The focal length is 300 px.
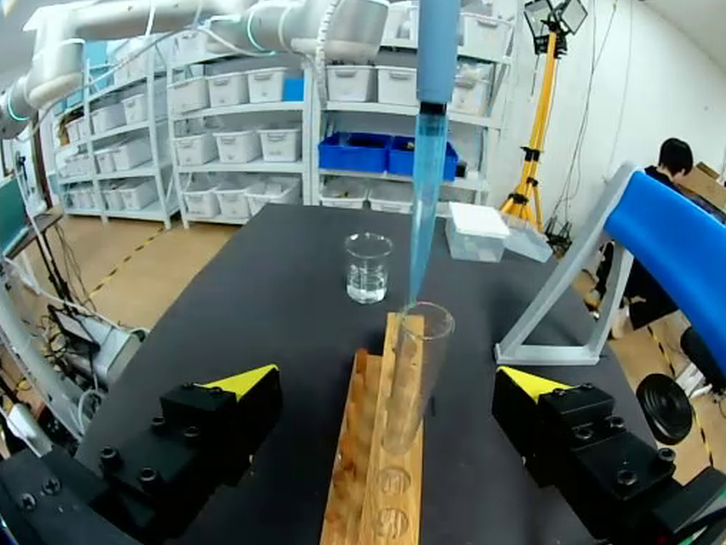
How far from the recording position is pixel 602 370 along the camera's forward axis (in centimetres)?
30.8

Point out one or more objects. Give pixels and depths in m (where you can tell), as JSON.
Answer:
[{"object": "clear test tube", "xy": [415, 375]}, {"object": "wooden rack", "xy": [381, 504], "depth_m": 0.144}]

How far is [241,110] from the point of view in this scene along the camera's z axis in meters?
1.669

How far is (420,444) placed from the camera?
181 millimetres

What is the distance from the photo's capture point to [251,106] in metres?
1.652

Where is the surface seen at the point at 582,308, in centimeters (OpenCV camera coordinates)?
(38.2, 6.7, 42.3)

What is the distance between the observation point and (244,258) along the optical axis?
1.705 ft

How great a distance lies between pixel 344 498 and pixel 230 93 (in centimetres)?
216.8

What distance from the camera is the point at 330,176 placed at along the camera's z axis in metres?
2.104

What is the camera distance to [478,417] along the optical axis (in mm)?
279

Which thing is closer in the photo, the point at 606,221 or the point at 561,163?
the point at 606,221

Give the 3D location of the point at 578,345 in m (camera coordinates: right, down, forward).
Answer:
(0.316, 0.113, 0.354)

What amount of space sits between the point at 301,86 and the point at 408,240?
5.087 ft

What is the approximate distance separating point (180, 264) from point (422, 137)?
2.149 m

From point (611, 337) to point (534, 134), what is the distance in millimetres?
1327

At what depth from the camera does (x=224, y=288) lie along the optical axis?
0.447m

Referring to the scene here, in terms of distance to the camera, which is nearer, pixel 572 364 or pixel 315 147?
pixel 572 364

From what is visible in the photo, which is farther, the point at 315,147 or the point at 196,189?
the point at 196,189
